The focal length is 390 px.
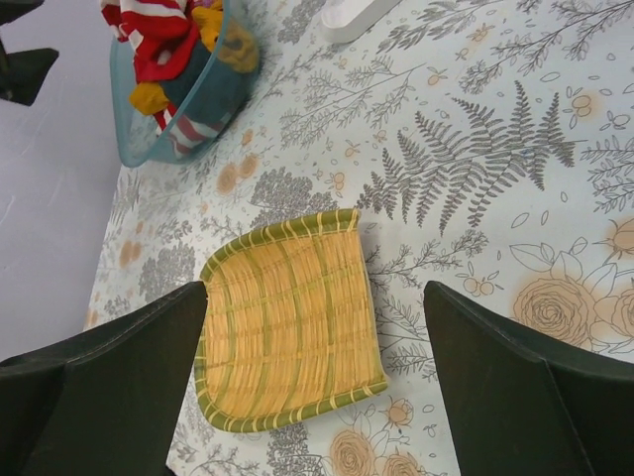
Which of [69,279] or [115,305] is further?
[69,279]

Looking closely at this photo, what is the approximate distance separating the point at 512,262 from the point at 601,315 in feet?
0.171

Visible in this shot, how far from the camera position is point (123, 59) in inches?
24.45

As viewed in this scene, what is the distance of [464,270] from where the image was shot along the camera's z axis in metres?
0.252

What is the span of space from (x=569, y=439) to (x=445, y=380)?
62mm

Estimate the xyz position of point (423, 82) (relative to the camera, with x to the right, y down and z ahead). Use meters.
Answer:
(0.083, -0.124, 0.302)

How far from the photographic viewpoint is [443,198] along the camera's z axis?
0.892ft

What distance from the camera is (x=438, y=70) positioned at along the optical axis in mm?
295

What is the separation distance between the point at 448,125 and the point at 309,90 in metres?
0.168

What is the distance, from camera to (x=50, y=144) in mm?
679

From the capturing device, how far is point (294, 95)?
410mm

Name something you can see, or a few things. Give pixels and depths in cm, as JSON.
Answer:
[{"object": "mat", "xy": [287, 327], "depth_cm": 33.8}]

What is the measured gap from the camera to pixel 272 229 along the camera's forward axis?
334mm

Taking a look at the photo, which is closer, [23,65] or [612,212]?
[612,212]

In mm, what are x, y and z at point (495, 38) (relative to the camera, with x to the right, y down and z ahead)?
(125, -142, 269)

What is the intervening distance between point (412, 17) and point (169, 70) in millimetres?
280

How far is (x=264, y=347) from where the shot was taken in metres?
0.355

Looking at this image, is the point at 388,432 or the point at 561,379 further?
the point at 388,432
